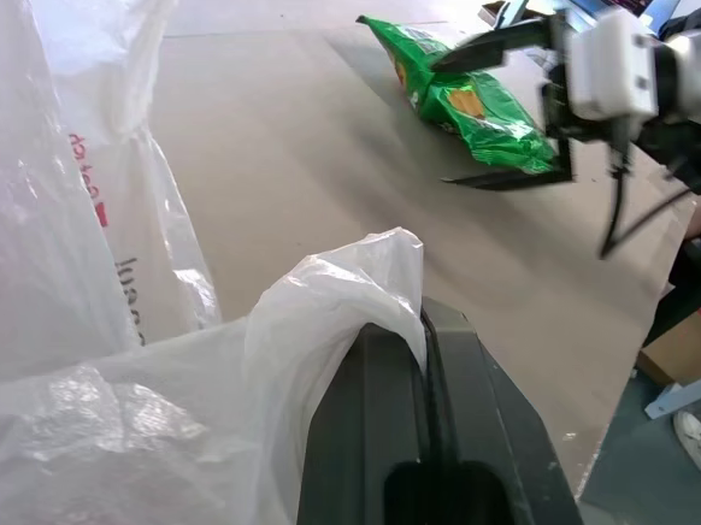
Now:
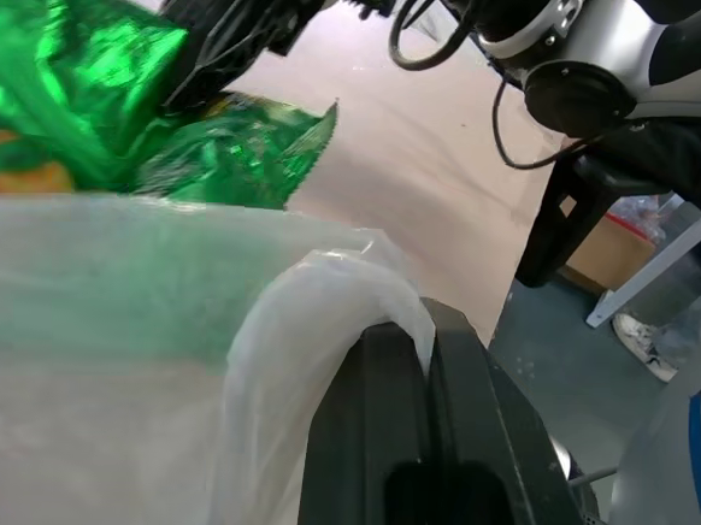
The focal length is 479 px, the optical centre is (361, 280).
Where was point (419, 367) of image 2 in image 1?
on the gripper
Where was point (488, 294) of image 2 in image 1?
[609, 364]
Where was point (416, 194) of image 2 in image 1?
[540, 241]
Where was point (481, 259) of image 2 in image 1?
[602, 324]
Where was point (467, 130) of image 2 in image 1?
[595, 187]
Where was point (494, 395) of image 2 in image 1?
on the gripper
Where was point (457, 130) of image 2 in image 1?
[584, 184]
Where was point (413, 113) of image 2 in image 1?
hidden
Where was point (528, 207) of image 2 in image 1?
[653, 280]
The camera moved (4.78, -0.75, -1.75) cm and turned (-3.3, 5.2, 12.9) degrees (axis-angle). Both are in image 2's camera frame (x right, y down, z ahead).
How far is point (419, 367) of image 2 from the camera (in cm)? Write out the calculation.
Match in image 1: it moves with the camera, so can't triangulate
Estimated depth ≈ 6.9 cm
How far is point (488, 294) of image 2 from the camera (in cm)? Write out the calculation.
Match in image 1: (609, 364)
Lens distortion: small
Corrected for the turn = (609, 364) rotated by (3.3, -5.2, -12.9) degrees = (564, 283)
Shift in x = 564 − 488 = 76 px
Pixels from centre = 564 − 361 = 203 px
Depth = (focal length × move right − pixels from centre × move ahead) / shift = (479 × 4.78 − 203 × (-1.75)) / 76 = (2289.62 − (-355.25)) / 76 = 2644.87 / 76 = 34.8 cm
